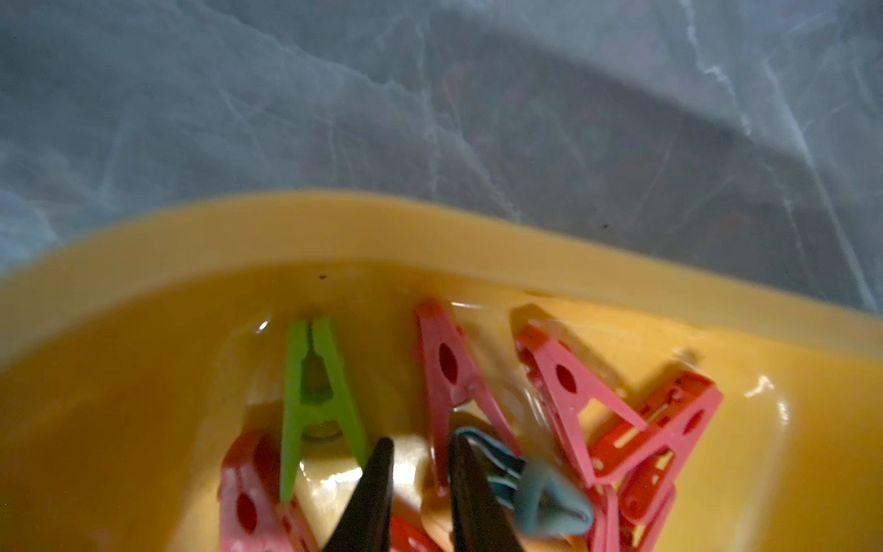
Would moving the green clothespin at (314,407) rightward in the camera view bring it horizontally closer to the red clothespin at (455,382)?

Yes.

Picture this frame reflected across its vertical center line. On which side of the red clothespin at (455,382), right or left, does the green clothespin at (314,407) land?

Right.

